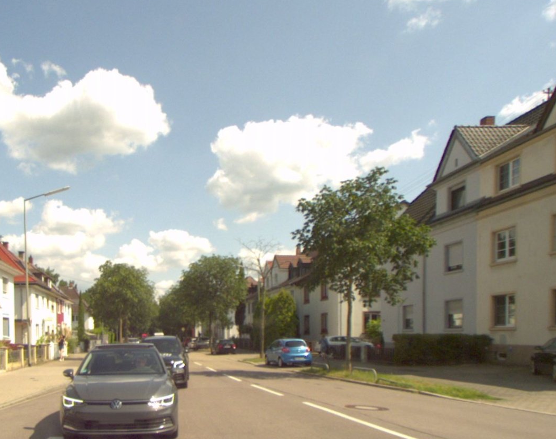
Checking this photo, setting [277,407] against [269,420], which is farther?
[277,407]

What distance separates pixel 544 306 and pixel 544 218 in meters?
3.54

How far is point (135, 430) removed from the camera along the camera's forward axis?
18.6ft

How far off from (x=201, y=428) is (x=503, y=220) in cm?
2121

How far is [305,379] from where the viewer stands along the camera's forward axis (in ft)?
64.8

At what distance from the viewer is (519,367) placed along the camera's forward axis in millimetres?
23690

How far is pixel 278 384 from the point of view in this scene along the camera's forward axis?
17142 mm

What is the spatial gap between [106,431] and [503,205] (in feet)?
77.5

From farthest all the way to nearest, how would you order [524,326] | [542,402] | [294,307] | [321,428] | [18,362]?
[294,307]
[524,326]
[18,362]
[542,402]
[321,428]

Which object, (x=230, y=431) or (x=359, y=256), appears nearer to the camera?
(x=230, y=431)

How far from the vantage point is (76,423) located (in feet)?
18.4

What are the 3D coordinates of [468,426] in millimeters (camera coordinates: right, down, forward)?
(3473, 3904, 9739)

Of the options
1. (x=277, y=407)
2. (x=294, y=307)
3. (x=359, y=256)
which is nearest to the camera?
(x=277, y=407)

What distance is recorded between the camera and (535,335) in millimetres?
23344

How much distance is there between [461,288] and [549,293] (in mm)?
5337

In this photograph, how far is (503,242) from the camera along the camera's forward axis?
26.7 meters

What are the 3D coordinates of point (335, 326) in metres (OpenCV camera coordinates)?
(4.62, 9.02, 42.80)

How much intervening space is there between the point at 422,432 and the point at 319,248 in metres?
11.6

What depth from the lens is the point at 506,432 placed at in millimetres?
9394

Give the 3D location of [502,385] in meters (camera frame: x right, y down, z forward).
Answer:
(6.94, 5.44, 17.26)

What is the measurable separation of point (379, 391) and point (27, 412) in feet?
36.3

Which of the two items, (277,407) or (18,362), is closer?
(277,407)

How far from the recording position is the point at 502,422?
10.5 meters
